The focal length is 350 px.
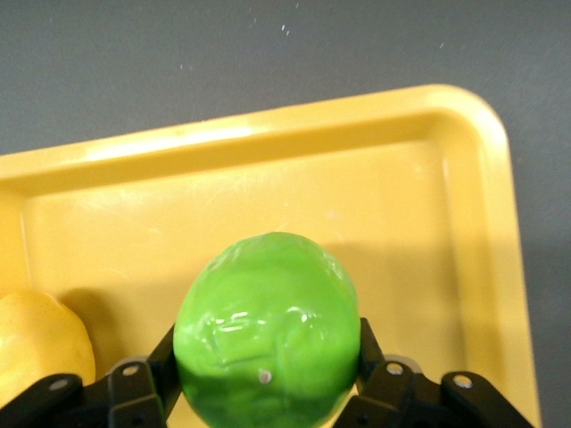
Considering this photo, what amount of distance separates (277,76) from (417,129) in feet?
0.300

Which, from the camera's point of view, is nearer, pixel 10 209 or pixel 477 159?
pixel 477 159

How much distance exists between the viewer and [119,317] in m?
0.234

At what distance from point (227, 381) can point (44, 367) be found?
13.8 cm

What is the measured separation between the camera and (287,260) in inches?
4.81

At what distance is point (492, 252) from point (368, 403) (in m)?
0.126

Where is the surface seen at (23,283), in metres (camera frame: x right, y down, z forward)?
(-0.183, 0.047, 0.236)

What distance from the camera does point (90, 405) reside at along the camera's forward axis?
0.339ft

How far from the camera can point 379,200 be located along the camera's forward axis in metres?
0.209

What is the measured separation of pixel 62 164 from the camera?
0.669 feet

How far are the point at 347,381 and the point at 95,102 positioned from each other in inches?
9.15

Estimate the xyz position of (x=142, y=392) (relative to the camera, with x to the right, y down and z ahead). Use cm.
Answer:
(-4.3, 5.3, 10.2)

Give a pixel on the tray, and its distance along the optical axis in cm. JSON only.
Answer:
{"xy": [428, 196], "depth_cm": 20.5}

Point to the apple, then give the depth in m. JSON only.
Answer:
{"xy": [268, 325], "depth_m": 0.110}

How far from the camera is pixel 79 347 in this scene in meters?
0.207

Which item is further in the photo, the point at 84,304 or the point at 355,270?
the point at 84,304

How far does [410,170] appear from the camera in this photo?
20.6 cm

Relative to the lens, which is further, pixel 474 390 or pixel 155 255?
pixel 155 255

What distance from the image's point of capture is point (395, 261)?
209 millimetres

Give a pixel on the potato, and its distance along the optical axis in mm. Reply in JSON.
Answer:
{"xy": [41, 344], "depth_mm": 188}
